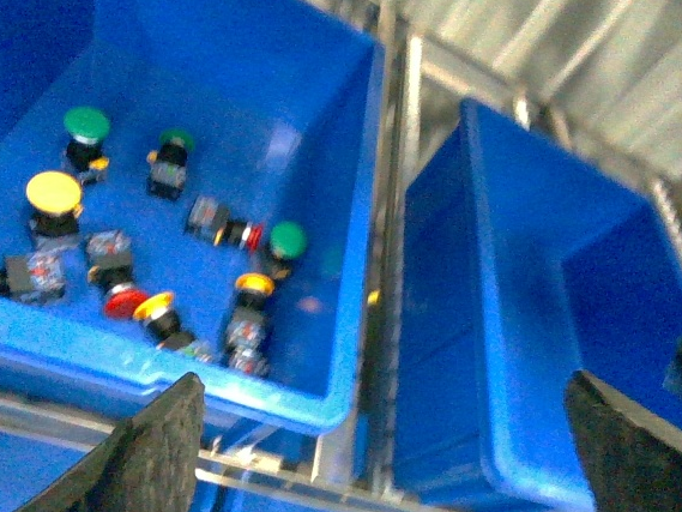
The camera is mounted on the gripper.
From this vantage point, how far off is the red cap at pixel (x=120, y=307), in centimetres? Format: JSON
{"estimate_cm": 38.5}
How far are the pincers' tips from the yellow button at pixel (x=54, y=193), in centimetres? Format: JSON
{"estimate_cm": 37.8}
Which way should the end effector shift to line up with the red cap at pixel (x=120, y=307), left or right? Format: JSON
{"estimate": "left"}
